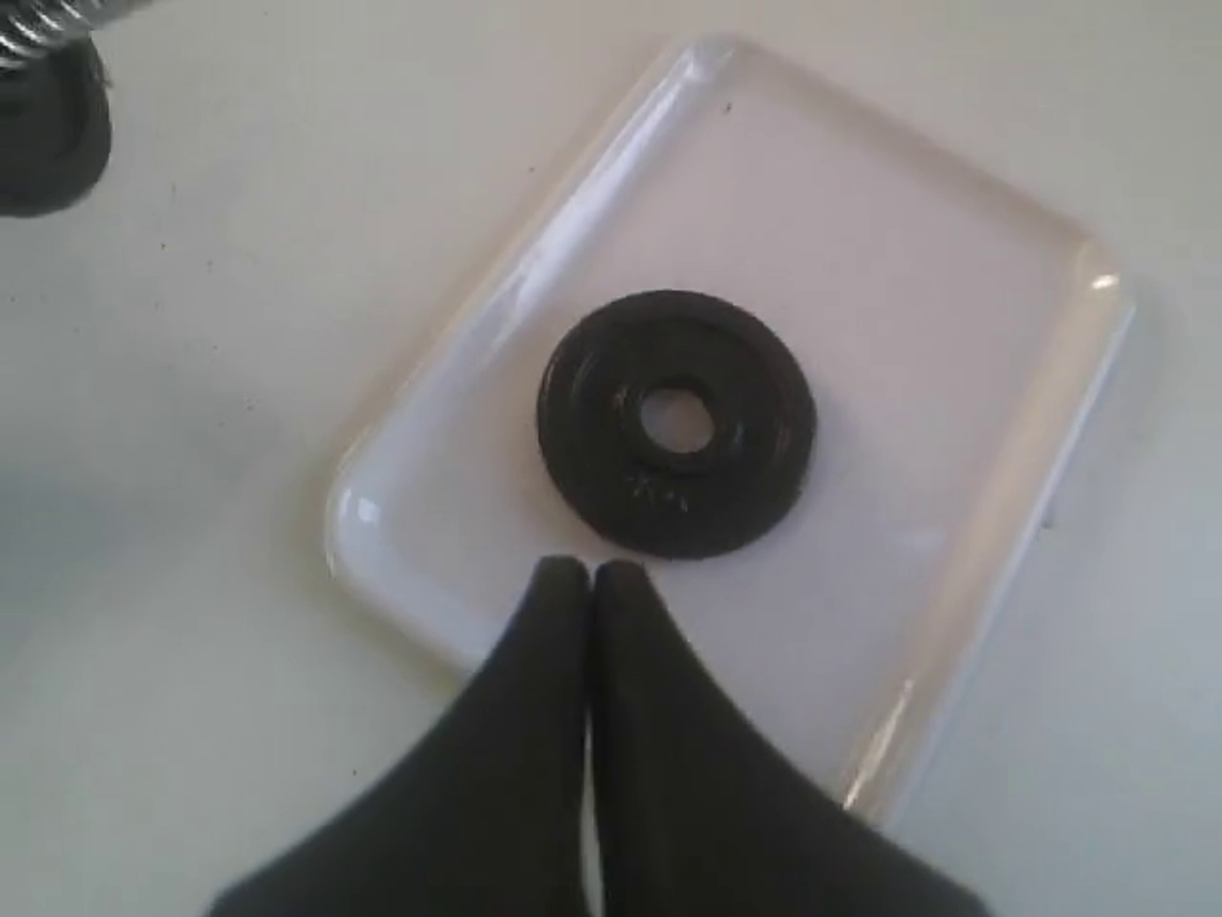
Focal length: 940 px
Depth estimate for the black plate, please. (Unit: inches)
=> 12.5 inches
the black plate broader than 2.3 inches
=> yes
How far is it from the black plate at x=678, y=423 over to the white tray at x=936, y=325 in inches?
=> 4.1 inches
